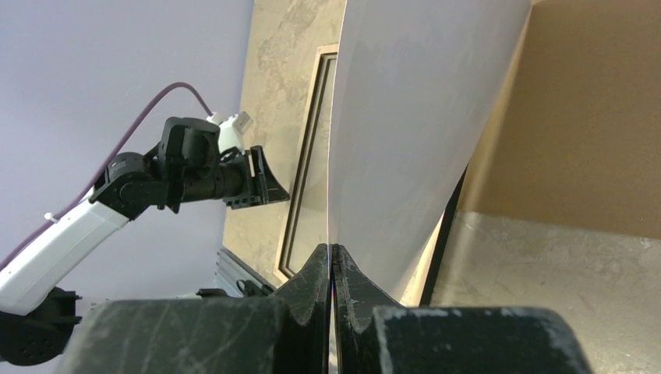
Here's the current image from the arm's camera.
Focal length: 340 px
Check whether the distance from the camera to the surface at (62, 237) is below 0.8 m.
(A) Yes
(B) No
(A)
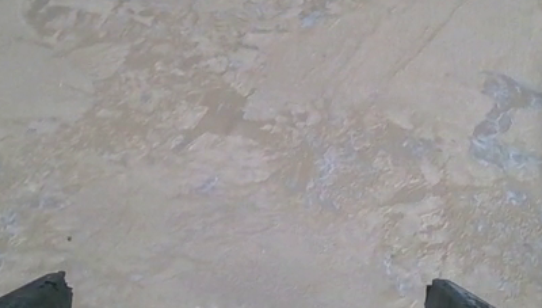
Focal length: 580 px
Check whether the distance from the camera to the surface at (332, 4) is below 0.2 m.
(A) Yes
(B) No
(B)
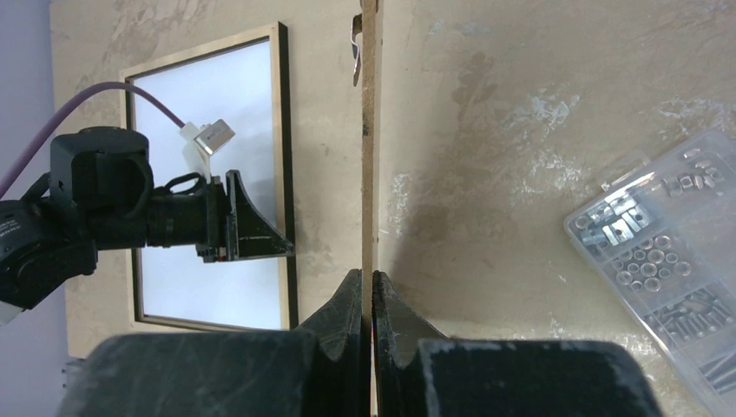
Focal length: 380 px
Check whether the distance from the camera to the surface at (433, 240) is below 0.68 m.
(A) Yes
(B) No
(A)
